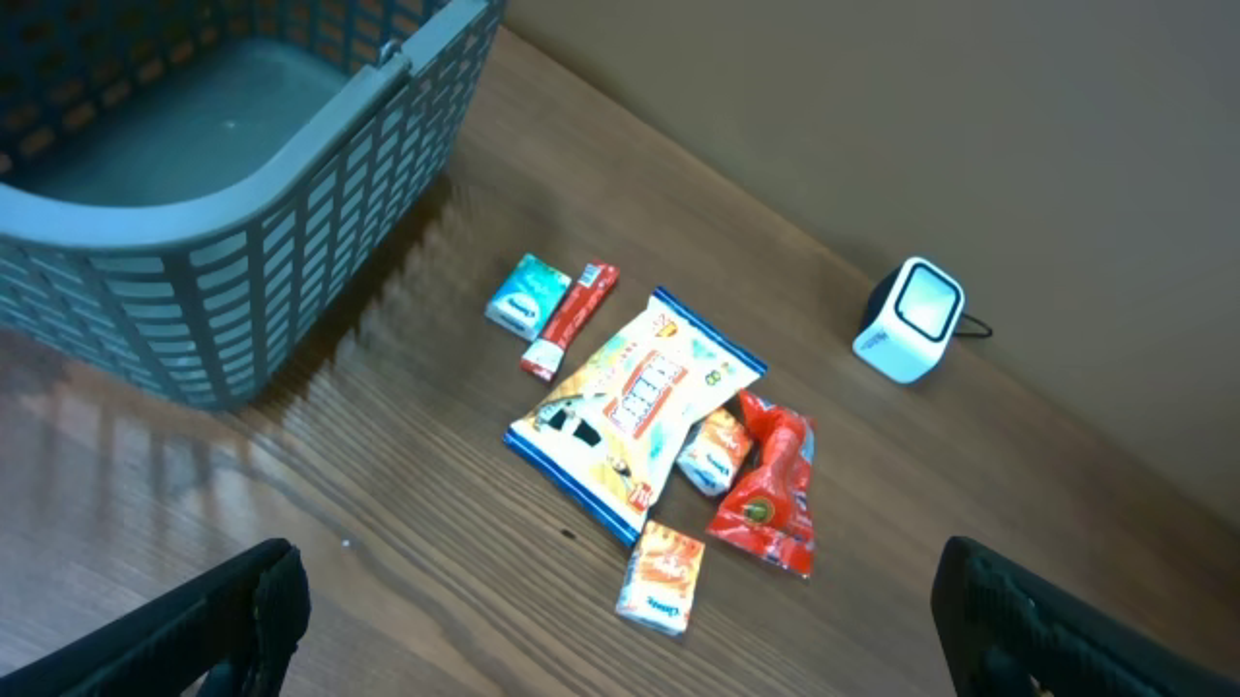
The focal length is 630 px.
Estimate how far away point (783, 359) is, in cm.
69.8
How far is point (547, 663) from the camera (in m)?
0.459
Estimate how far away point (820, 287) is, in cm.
78.3
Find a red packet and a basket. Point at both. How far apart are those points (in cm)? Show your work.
Red packet: pixel (764, 523), depth ≈ 54.8 cm
Basket: pixel (229, 126), depth ≈ 54.9 cm
Difference in the image plane ≈ 58.5 cm
Depth difference = 54.9 − 54.8 = 0.1 cm
Straight-line distance = √(difference in the image plane² + depth difference²) = √(58.5² + 0.1²) = 58.5 cm
